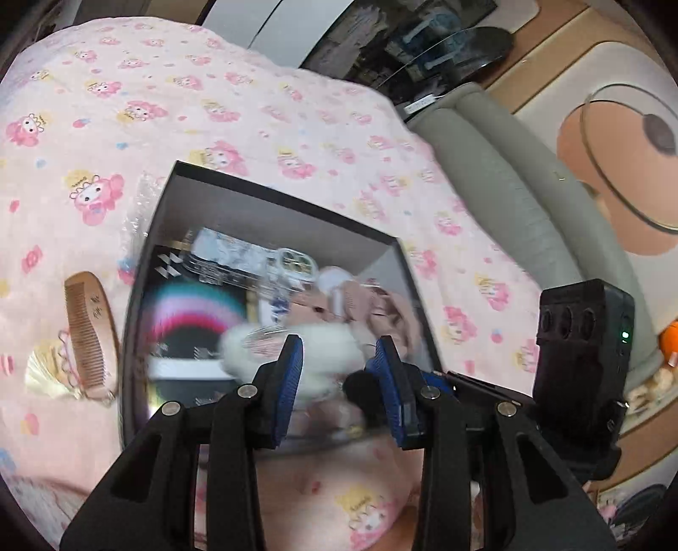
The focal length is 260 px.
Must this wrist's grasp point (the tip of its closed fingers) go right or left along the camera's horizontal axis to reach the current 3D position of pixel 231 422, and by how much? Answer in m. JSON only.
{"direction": "left", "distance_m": 0.030}

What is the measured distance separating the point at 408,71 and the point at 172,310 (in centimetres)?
215.9

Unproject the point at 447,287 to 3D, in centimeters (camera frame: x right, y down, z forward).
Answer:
(23.6, 2.4, 52.3)

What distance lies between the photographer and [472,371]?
1.390 ft

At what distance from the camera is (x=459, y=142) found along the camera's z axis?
989 mm

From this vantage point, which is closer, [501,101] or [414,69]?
[501,101]

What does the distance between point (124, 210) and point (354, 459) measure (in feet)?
1.290

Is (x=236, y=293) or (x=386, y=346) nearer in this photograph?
(x=386, y=346)

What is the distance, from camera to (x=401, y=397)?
78 mm

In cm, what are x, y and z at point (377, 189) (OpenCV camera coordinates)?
(10.2, -21.8, 62.2)

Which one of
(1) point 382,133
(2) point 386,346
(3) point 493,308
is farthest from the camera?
(1) point 382,133

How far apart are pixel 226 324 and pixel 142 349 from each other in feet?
0.268

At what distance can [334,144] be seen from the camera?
0.629 m

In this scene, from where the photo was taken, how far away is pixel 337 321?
28.3 centimetres

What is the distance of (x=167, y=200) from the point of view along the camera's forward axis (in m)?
0.216

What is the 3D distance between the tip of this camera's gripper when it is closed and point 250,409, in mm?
65

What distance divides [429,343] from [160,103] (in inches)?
23.74

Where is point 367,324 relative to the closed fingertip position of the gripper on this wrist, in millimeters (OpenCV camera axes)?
(35, 21, 168)

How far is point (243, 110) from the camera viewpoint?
46.9 cm

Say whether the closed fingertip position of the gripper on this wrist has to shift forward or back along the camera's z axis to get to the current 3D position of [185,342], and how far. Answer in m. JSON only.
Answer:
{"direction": "forward", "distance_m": 0.053}

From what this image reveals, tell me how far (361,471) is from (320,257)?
0.276 meters

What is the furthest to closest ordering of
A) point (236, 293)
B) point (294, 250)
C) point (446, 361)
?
point (446, 361)
point (294, 250)
point (236, 293)

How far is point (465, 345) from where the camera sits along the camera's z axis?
45.2cm

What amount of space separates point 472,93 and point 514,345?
1.324 metres

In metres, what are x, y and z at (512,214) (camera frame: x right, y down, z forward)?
(0.640, -0.225, 0.775)

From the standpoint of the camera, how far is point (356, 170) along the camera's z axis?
61.0cm

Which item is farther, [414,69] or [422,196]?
[414,69]
